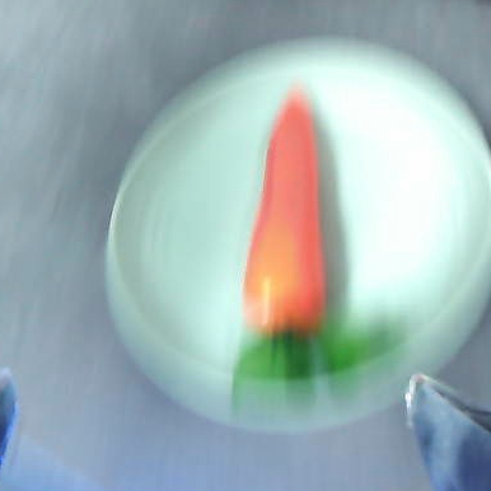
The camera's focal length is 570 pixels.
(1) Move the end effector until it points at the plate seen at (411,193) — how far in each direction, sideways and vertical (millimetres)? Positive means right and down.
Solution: (+99, -8)
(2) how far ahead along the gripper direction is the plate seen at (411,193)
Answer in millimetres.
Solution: 171
